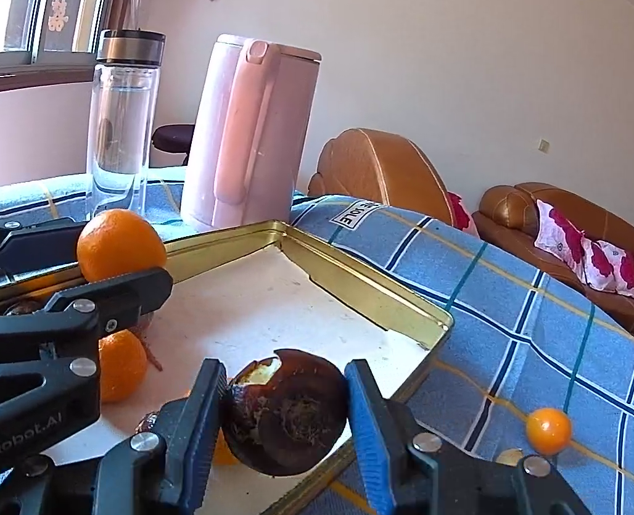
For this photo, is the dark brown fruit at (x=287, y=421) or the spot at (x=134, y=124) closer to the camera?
dark brown fruit at (x=287, y=421)
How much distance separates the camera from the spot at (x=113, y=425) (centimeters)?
16.7
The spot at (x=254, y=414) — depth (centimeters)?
9.7
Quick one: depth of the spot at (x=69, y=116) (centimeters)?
134.8
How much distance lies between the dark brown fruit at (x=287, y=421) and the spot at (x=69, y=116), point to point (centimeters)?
179.2
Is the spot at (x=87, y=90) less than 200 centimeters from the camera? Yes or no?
Yes.
